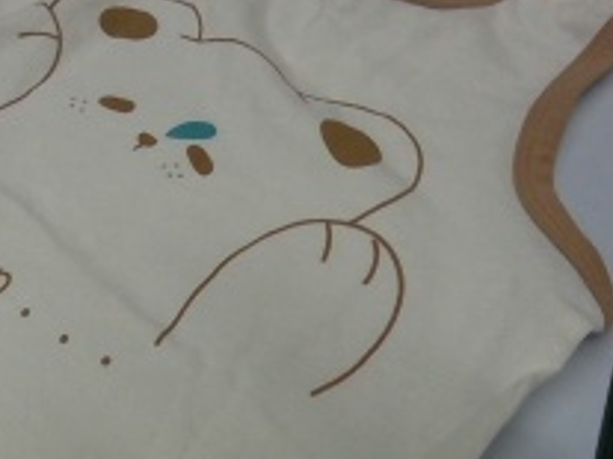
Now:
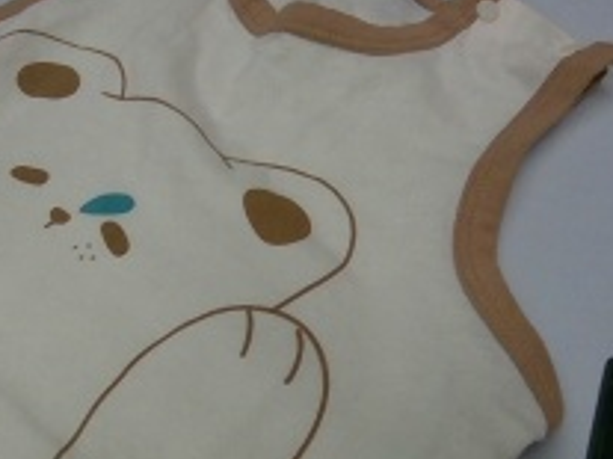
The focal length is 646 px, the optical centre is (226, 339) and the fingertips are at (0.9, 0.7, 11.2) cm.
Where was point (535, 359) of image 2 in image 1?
[592, 266]
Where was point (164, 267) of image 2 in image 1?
[247, 185]
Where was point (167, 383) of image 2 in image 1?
[255, 281]
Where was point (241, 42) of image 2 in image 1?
out of view
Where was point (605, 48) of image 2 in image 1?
out of view
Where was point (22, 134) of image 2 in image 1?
[107, 69]
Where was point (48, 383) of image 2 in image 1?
[147, 279]
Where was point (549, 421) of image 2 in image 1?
[606, 317]
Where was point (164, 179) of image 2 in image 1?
[243, 110]
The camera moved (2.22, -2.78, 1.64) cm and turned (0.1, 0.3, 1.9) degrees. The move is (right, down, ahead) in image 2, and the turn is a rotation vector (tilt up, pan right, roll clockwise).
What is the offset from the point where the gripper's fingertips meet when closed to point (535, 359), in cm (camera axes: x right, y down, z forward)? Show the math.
In image 1: (592, 266)
Lens distortion: small
Without the rotation = (592, 266) rotated by (-0.1, -0.3, -1.9) degrees = (585, 255)
Shift in y = 255 − 359 = -104 px
Pixels from centre = 255 − 339 = -84 px
Depth = (focal length × move down − pixels from centre × move ahead) ÷ shift = (646 × (-2.78) − (-84) × 1.64) ÷ (-104) = (-1795.88 − (-137.76)) ÷ (-104) = -1658.12 ÷ (-104) = 15.9 cm
Right of the camera = (x − centre x) × depth ÷ focal length = (535 − 226) × 15.9 ÷ 646 = 7.6 cm
Down from the camera = (y − centre y) × depth ÷ focal length = (359 − 339) × 15.9 ÷ 646 = 0.5 cm
Offset = (right, down, depth) − fingertips = (7.6, 0.5, 15.9) − (0.9, 0.7, 11.2) = (6.7, -0.2, 4.7) cm
Between the fingers? no
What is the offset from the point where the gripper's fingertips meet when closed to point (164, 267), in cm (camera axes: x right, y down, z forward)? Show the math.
In image 1: (247, 185)
Lens distortion: small
Without the rotation = (247, 185) rotated by (-0.1, -0.3, -1.9) degrees = (239, 186)
Shift in y = 186 − 267 = -81 px
Pixels from centre = 186 − 339 = -153 px
Depth = (focal length × move down − pixels from centre × move ahead) ÷ shift = (646 × (-2.78) − (-153) × 1.64) ÷ (-81) = (-1795.88 − (-250.92)) ÷ (-81) = -1544.96 ÷ (-81) = 19.1 cm
Right of the camera = (x − centre x) × depth ÷ focal length = (164 − 226) × 19.1 ÷ 646 = -1.8 cm
Down from the camera = (y − centre y) × depth ÷ focal length = (267 − 339) × 19.1 ÷ 646 = -2.1 cm
Offset = (right, down, depth) − fingertips = (-1.8, -2.1, 19.1) − (0.9, 0.7, 11.2) = (-2.7, -2.8, 7.9) cm
Between the fingers? no
